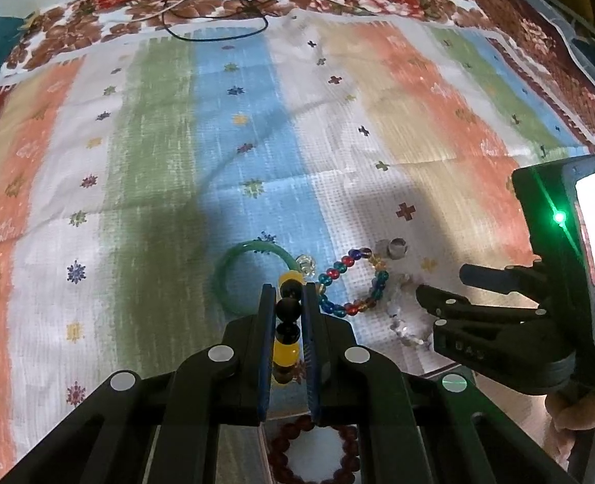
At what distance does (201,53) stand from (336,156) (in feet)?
0.994

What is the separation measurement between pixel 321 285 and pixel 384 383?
0.202 meters

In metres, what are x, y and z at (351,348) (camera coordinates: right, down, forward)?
(0.014, 0.029, 0.080)

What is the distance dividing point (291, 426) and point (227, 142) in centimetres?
29.7

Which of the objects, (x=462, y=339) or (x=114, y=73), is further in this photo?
(x=114, y=73)

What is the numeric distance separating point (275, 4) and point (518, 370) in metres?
0.716

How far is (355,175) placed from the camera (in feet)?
1.068

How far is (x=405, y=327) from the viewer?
0.255 m

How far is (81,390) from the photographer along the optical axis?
0.197 m

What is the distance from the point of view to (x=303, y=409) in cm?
21.9

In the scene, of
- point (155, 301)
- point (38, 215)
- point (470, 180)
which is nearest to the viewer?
point (155, 301)

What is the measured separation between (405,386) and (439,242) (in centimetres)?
25.9

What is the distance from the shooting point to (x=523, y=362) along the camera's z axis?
0.107 m

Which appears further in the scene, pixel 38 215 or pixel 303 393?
pixel 38 215

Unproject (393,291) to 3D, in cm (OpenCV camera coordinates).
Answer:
(8.5, 4.4, 27.0)

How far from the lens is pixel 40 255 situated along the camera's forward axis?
24.8 cm

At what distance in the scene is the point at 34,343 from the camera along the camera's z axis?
207 mm

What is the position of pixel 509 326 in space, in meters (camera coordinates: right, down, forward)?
(0.108, 0.045, 0.131)

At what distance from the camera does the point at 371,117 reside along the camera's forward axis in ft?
1.226

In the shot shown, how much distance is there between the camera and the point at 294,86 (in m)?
0.398

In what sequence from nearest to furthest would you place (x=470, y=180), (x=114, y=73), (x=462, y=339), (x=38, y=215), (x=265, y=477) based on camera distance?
(x=462, y=339) < (x=265, y=477) < (x=38, y=215) < (x=470, y=180) < (x=114, y=73)

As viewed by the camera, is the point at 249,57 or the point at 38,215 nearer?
the point at 38,215

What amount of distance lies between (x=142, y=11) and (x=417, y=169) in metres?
0.656
